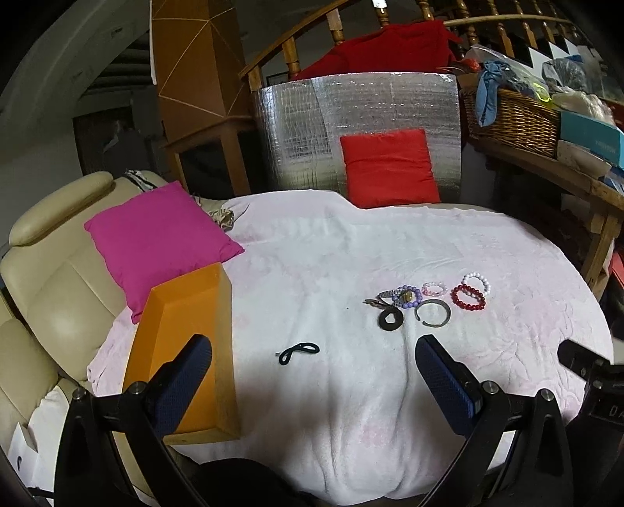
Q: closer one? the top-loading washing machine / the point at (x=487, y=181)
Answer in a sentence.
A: I don't see any top-loading washing machine in this image.
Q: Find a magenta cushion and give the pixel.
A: (x=156, y=242)
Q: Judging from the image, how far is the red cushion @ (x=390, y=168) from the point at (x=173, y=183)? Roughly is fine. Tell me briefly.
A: approx 84 centimetres
